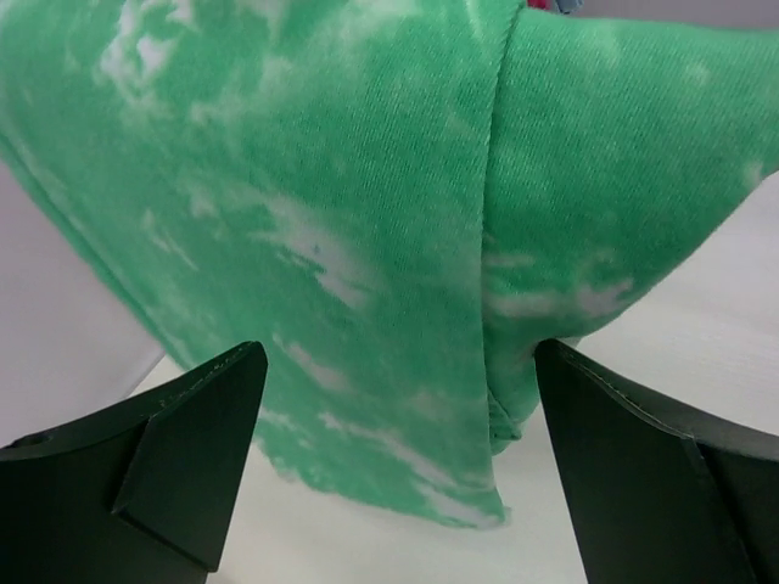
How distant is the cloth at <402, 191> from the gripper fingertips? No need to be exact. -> It's 6 centimetres.
